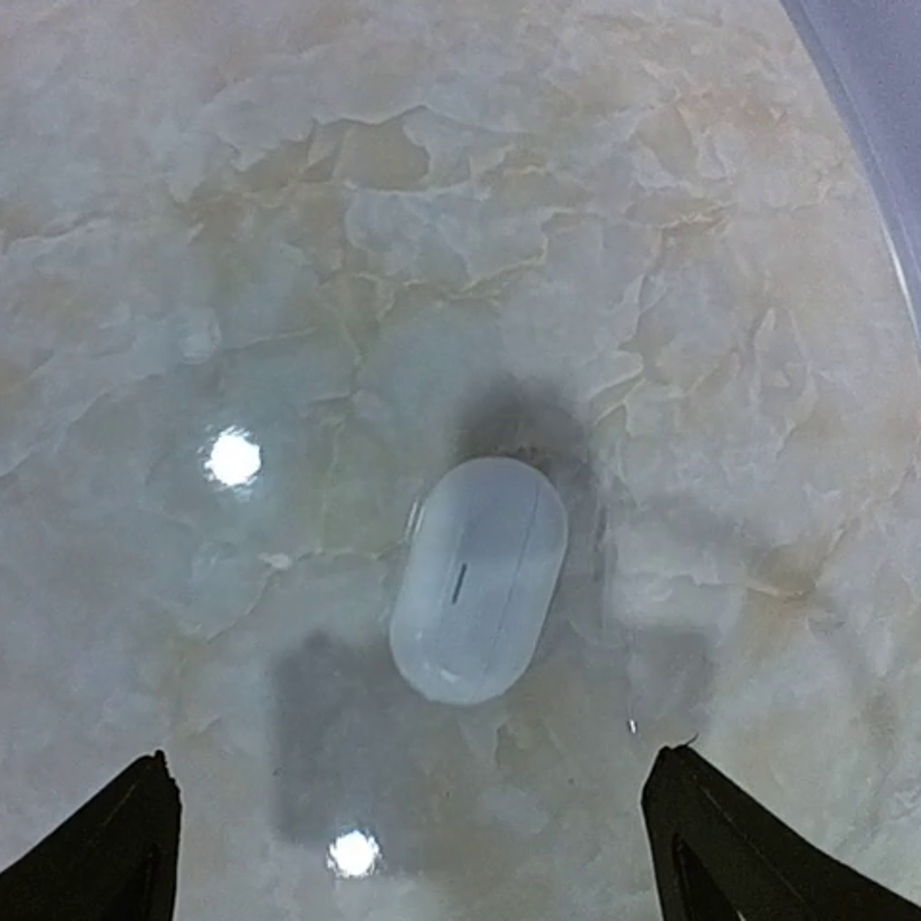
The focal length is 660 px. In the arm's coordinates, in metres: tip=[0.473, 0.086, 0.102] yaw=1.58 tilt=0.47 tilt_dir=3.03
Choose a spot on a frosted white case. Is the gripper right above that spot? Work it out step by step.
Frosted white case: pixel (478, 578)
Going straight down, the gripper lands at: (393, 666)
Gap right in the image ≈ 0.021 m
Gap up in the image ≈ 0.025 m
Image right, in the arm's axes = (cos(yaw), sin(yaw)) = (cos(1.58), sin(1.58)) = (-0.009, 1.000)
Image up, in the arm's axes = (-sin(yaw), cos(yaw)) = (-1.000, -0.009)
Move = gap right · image right + gap up · image up = 0.021 · (-0.009, 1.000) + 0.025 · (-1.000, -0.009) = (-0.025, 0.021) m
New position = tip + move = (0.473, 0.086) + (-0.025, 0.021) = (0.448, 0.107) m
Distance to move = √((-0.025)² + 0.021²) = 0.033 m
Lined up (within 0.02 m)? 0.033 ≥ 0.02, so no
